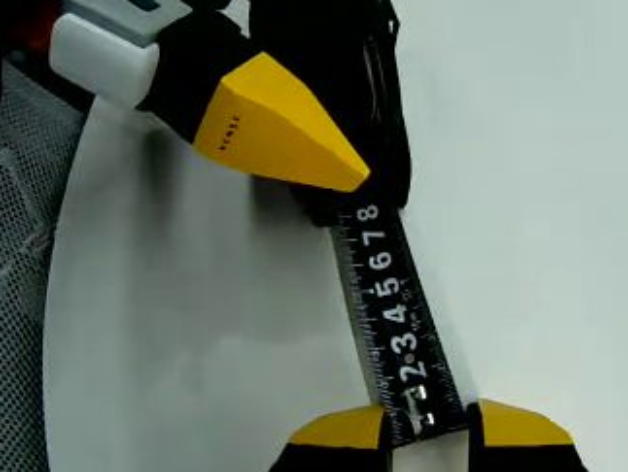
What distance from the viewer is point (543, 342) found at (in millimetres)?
125

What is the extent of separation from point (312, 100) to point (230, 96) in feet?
0.083

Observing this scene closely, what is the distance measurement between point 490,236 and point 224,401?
121mm

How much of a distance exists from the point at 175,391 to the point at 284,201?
0.093 meters

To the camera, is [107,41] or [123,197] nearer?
[107,41]

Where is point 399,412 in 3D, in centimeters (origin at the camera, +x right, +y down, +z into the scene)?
(2.2, 5.1, 10.9)

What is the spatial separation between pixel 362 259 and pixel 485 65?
134 mm

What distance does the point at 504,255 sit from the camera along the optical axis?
0.143 metres

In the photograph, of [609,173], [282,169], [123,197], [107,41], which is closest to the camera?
[107,41]

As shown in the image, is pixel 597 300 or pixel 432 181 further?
pixel 432 181

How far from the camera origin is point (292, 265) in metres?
0.165

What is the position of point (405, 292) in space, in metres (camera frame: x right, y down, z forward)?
(0.027, 0.017, 0.122)

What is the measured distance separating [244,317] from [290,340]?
0.022 m

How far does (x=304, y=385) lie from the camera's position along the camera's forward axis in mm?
142

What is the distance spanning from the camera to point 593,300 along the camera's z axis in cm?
12.5

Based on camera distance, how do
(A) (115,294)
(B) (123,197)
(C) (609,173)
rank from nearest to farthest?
(C) (609,173)
(A) (115,294)
(B) (123,197)

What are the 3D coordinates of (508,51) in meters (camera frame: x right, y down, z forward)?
(0.102, -0.102, 0.190)

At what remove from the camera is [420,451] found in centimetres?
12.2

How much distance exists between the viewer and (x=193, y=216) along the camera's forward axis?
0.189 meters

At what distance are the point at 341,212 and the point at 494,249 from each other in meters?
0.060

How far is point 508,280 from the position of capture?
139 mm

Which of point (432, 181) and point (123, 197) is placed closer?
point (432, 181)

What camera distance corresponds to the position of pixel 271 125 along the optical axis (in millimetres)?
108
